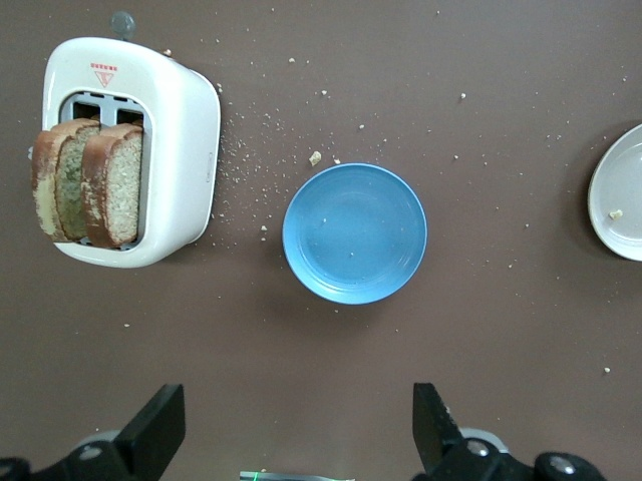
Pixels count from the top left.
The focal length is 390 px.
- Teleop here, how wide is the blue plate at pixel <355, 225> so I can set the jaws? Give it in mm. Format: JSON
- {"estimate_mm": 195}
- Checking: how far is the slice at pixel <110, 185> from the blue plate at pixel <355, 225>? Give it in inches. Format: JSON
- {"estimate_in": 12.5}
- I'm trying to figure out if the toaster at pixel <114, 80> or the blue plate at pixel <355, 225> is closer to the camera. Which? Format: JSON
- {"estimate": "toaster"}
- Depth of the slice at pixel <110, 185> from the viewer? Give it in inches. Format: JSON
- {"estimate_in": 12.6}
